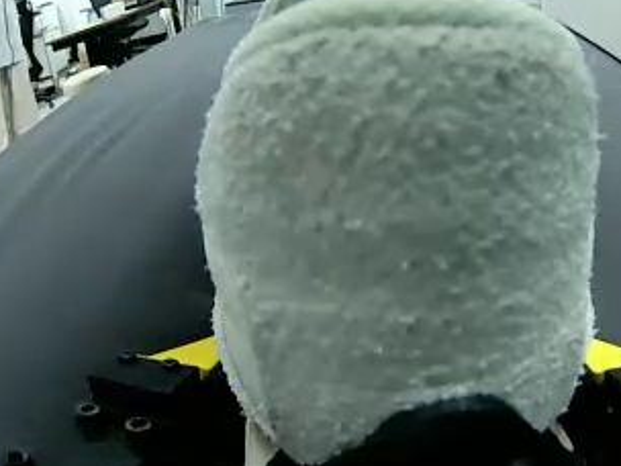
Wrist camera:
Prompt: I'm trying to tell which is farther from the camera, the spot at (260,281) or the spot at (111,15).
Response: the spot at (111,15)

Prompt: quick q: the spot at (503,260) under 3.1 centimetres from the cam?
Response: no

Prompt: What is the depth value of the spot at (113,195)?
Response: 25.9 centimetres

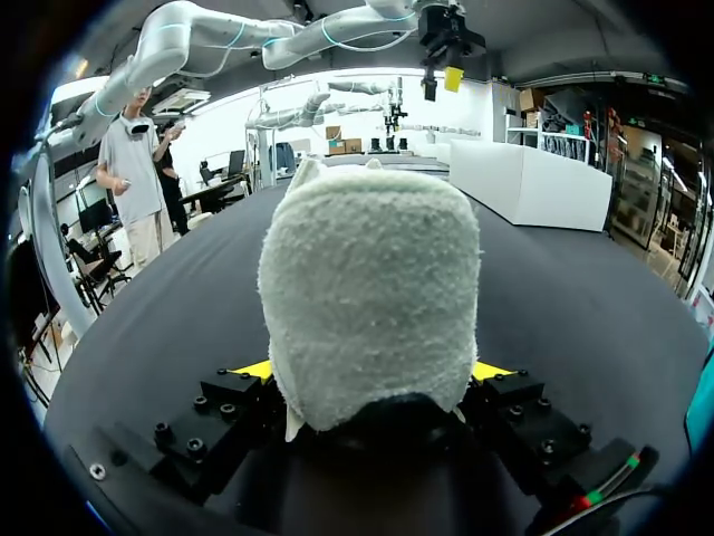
Prompt: I'm trying to tell which is farther from the camera, the spot at (292,113) or the spot at (401,135).
Response: the spot at (401,135)

Prompt: quick q: the spot at (388,93) under 200 centimetres from the cam?
Response: yes

Prompt: What is the depth value of the spot at (519,404)?
Response: 6.1 centimetres

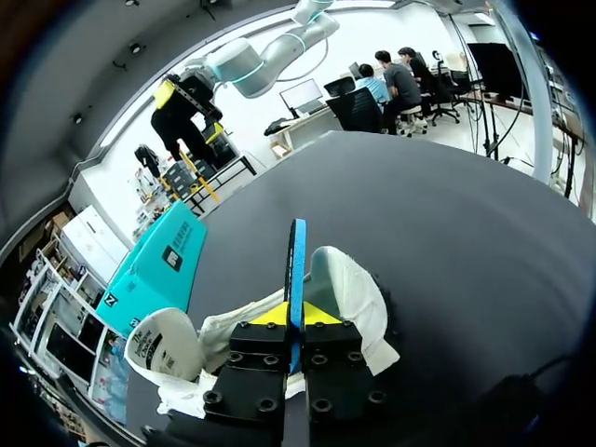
Prompt: I'm trying to tell which is farther from the camera, the spot at (174,250) or the spot at (324,92).
Response: the spot at (324,92)

Prompt: quick q: the spot at (411,242) under 9 centimetres from the cam?
Response: no

Prompt: What is the depth value of the spot at (331,197)?
Response: 39.6 centimetres

